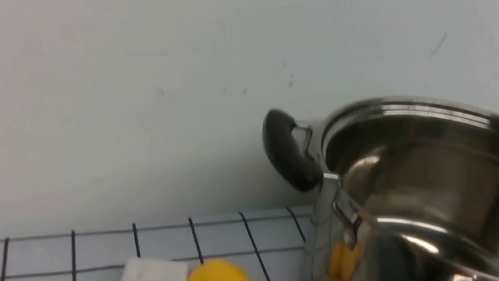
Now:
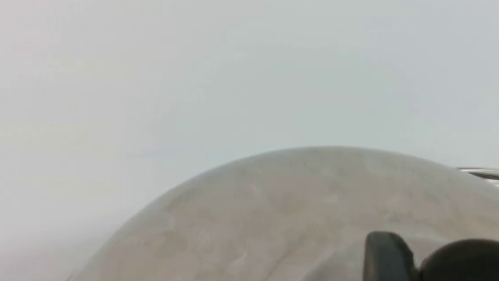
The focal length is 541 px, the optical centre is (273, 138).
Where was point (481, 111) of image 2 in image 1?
[450, 48]
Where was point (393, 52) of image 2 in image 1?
out of view
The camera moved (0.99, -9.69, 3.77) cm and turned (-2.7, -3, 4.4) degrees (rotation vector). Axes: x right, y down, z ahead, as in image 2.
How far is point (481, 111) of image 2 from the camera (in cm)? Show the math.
Match in image 1: (450, 48)
Lens distortion: small
Without the rotation = (450, 48) rotated by (2.7, 3, -4.4) degrees = (475, 5)
Disparity in y = 5 - 111 = -106 px
Pixels from centre = 5 - 138 = -133 px
Depth = (focal length * move down - pixels from centre * move ahead) / disparity = (541 * (-9.69) - (-133) * 3.77) / (-106) = (-5242.29 - (-501.41)) / (-106) = -4740.88 / (-106) = 44.7 cm
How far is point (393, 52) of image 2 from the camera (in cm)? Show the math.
Match in image 1: out of view, so can't triangulate
Depth: about 40.0 cm
